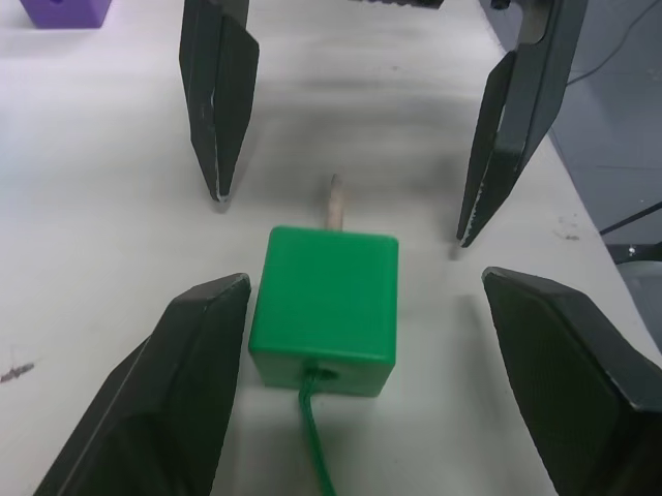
The range from the camera to the surface at (368, 73) is 17 centimeters.
In the comparison between the surface at (584, 218) and the dark green cube seen at (326, 306), the closer to the camera is the dark green cube seen at (326, 306).
The surface at (190, 198) has a depth from the camera of 13 centimeters.
Between the surface at (266, 282) and the surface at (177, 257), the one lying at greater depth is the surface at (177, 257).
When the surface at (591, 344) and the surface at (250, 194) are compared by distance to the camera, the closer is the surface at (591, 344).
